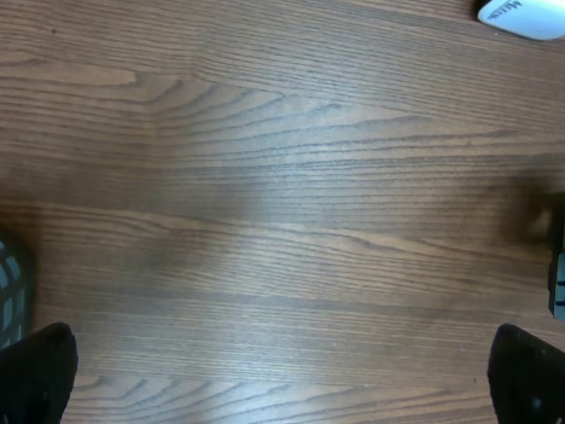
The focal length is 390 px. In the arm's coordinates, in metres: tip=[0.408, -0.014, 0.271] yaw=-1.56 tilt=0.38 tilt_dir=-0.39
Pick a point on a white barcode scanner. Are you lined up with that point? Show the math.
White barcode scanner: at (539, 13)
Spot straight below the gripper: (231, 212)
Gap right in the picture ≈ 0.267 m
Gap up in the picture ≈ 0.179 m
Picture right, in the arm's axes = (cos(yaw), sin(yaw)) = (cos(-1.56), sin(-1.56)) = (0.011, -1.000)
Picture up, in the arm's axes = (-sin(yaw), cos(yaw)) = (1.000, 0.011)
Move = gap right × picture right + gap up × picture up = 0.267 × (0.011, -1.000) + 0.179 × (1.000, 0.011) = (0.182, -0.265) m
Target = tip + move = (0.408, -0.014) + (0.182, -0.265) = (0.590, -0.279) m
Distance to move = √(0.182² + (-0.265)²) = 0.321 m
Lined up (within 0.02 m)? 0.321 ≥ 0.02, so no
